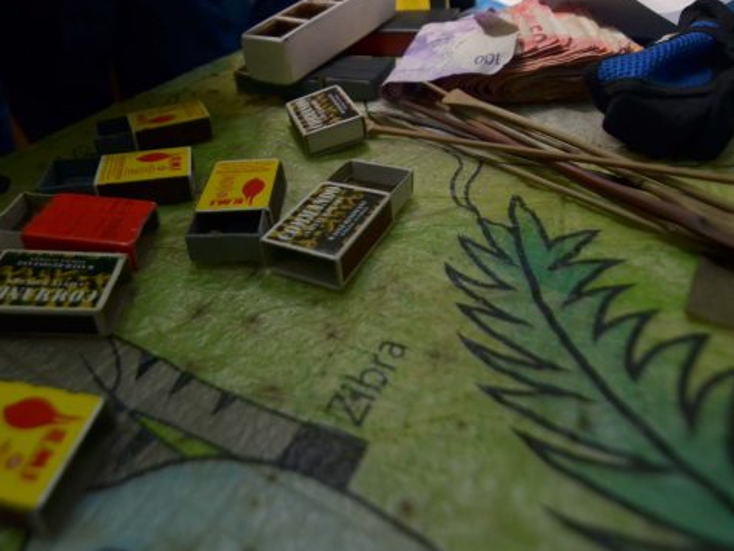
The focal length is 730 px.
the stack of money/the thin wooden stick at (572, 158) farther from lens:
stack of money
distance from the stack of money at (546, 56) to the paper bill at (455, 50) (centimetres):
5.3
